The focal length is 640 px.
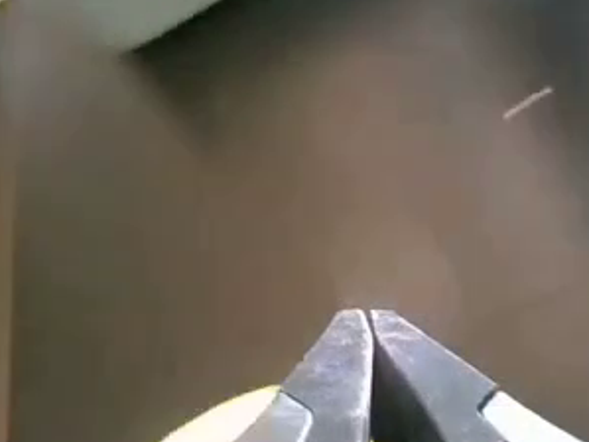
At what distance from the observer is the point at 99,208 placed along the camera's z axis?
27.4 cm

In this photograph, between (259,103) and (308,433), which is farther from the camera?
(259,103)

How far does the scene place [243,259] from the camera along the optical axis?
0.231 meters

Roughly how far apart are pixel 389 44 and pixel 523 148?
0.226ft

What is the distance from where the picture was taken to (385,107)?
230 millimetres

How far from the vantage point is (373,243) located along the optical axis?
21.1 centimetres

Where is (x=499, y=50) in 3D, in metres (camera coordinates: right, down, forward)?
(0.071, -0.059, 0.218)

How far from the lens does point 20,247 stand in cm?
28.5

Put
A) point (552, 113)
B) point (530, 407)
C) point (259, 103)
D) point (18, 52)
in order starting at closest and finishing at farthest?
point (530, 407) < point (552, 113) < point (259, 103) < point (18, 52)

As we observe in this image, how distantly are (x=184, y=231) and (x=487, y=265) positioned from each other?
0.116 metres

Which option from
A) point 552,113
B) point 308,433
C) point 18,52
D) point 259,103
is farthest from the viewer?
point 18,52

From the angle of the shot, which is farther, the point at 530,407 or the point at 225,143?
the point at 225,143

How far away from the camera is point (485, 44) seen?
0.222 metres

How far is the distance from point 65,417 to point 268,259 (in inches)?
3.83

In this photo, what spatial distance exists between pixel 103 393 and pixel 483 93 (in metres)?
0.172

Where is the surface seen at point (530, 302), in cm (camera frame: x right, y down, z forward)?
(6.9, 2.4, 18.3)

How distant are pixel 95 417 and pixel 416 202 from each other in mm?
139

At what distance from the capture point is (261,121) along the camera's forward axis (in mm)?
253

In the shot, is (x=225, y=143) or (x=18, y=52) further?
(x=18, y=52)

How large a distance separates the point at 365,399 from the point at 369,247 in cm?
14.1

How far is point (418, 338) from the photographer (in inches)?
3.57

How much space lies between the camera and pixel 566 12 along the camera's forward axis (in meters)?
0.213

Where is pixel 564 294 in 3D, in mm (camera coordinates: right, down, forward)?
(77, 21, 179)
